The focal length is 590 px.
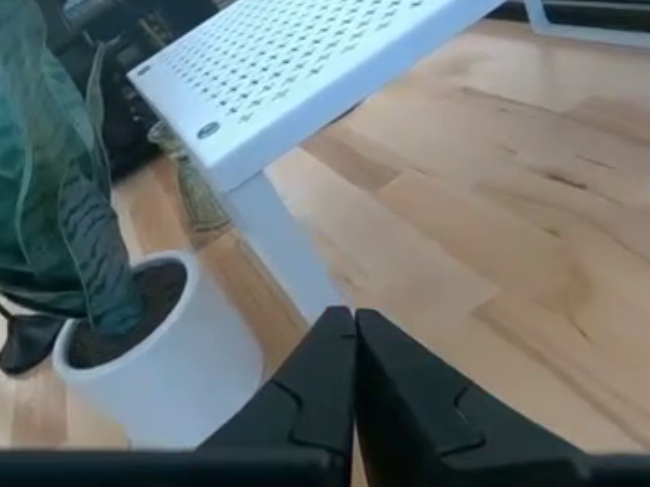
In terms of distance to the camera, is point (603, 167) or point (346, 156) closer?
point (603, 167)

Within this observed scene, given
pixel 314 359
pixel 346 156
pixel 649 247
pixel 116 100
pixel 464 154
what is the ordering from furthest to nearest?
pixel 116 100 > pixel 346 156 > pixel 464 154 > pixel 649 247 > pixel 314 359

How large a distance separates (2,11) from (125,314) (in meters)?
0.158

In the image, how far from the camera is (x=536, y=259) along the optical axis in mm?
319

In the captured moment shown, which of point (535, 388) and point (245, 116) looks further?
point (535, 388)

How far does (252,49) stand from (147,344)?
15.4 cm

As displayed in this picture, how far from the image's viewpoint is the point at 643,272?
0.283 m

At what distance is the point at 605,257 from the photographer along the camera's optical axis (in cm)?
30.0

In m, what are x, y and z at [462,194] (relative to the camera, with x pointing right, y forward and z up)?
(0.089, 0.389, 0.032)

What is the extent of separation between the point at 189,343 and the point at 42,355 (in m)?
0.243

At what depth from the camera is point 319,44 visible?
0.812ft

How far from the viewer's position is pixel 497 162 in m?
0.399

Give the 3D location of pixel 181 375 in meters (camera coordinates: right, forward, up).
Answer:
(-0.074, 0.302, -0.068)

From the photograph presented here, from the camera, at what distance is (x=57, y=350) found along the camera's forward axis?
0.322 metres

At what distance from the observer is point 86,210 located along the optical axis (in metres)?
0.267

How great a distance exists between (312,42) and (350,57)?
0.042m

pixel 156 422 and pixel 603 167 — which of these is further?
pixel 603 167

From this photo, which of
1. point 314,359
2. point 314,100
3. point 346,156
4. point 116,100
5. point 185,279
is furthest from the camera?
point 116,100

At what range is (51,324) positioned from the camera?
0.494m

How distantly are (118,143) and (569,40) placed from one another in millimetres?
519

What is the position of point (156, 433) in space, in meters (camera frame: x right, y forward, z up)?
(-0.091, 0.317, -0.103)

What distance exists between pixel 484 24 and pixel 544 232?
1.053 ft

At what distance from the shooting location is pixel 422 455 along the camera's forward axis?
6.5 cm
